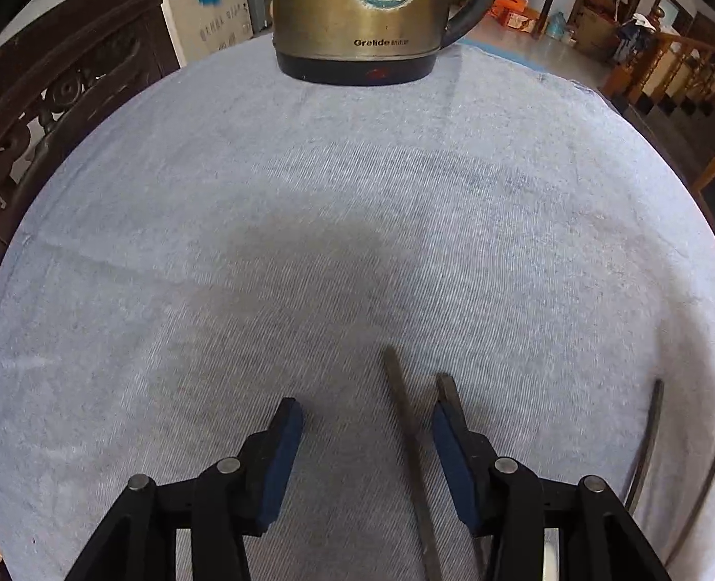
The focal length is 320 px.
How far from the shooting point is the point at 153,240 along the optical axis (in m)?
0.15

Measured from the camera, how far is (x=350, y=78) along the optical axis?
0.23m

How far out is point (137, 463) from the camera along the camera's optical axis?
104mm

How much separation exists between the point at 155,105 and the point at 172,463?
1.038ft

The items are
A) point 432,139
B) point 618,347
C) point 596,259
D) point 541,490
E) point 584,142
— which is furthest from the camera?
point 584,142

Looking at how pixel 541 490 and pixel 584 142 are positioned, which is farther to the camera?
pixel 584 142

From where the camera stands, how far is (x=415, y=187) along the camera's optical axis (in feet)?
0.56

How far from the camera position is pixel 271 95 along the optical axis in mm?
217

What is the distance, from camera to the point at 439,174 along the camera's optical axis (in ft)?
0.58

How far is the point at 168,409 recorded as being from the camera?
0.383 feet

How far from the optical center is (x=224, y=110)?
0.21 metres

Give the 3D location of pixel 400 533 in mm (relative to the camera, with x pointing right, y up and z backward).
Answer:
(17, -97, -98)

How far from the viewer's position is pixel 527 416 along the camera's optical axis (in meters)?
0.12

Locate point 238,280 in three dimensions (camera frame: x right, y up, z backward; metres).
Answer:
(-0.057, 0.006, -0.144)

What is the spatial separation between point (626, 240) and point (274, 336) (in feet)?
0.80

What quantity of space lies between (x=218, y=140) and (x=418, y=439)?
224mm

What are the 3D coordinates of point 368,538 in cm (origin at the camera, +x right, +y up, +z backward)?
(0.4, -9.8, -9.7)

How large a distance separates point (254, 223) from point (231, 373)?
0.257ft

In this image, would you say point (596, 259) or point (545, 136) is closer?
point (596, 259)

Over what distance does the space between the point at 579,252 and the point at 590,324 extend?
0.05 meters

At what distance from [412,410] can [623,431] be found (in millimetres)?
126

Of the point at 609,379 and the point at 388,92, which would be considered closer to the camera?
the point at 609,379

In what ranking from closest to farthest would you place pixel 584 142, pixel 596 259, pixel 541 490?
pixel 541 490
pixel 596 259
pixel 584 142
